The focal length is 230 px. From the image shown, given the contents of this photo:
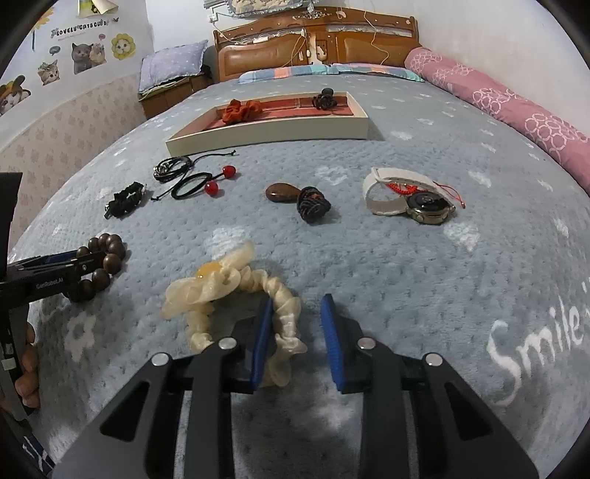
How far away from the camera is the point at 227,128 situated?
0.972 ft

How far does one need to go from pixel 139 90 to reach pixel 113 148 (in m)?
1.492

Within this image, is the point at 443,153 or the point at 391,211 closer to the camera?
the point at 391,211

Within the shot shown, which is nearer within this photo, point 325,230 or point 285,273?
point 285,273

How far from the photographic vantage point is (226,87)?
1167 mm

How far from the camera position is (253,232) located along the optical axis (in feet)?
0.585

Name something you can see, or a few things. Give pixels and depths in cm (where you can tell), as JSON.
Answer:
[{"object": "white-strapped watch", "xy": [406, 199], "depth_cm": 18.2}, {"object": "cream flower scrunchie", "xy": [236, 299], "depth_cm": 13.1}, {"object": "knotted cord", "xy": [299, 199]}, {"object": "pink rolled quilt", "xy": [516, 114]}]

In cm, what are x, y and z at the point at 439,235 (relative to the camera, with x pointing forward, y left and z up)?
(15.4, -11.4, 0.5)

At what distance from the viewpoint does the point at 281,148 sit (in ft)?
0.957

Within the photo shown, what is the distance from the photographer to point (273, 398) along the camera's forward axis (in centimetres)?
8.9

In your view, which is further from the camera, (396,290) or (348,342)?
(396,290)

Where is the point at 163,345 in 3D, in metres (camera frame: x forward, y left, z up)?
(0.109, 0.080, -0.062)

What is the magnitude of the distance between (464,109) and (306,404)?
88.5cm

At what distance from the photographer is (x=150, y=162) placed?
34.3cm

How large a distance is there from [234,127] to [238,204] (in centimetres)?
16.1

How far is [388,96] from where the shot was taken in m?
0.567

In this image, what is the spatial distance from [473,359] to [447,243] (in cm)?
9.1

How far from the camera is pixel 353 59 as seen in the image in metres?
1.336
